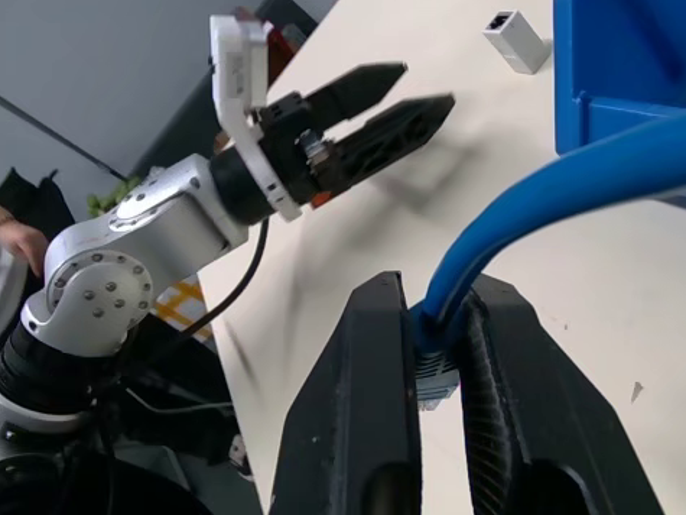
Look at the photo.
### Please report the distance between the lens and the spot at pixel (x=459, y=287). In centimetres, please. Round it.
7 cm

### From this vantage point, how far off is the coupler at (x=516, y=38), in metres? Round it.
0.31 m

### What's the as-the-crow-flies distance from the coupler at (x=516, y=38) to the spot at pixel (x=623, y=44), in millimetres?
115 mm

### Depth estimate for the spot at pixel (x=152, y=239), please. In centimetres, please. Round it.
31 cm

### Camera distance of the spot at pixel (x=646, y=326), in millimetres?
199 mm

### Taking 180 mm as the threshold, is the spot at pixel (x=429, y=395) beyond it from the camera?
no

